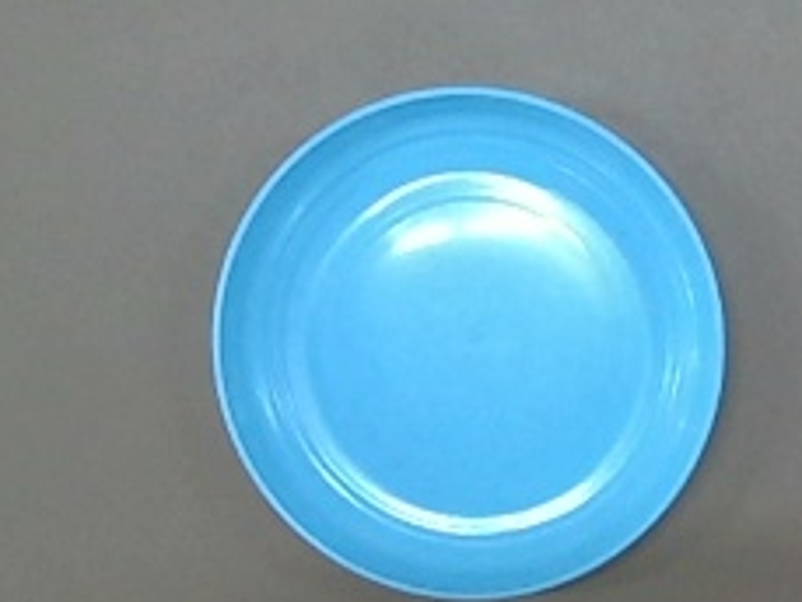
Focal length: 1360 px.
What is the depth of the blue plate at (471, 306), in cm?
52.5
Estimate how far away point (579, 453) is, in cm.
54.3
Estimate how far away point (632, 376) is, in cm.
53.9
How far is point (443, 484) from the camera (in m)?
0.546
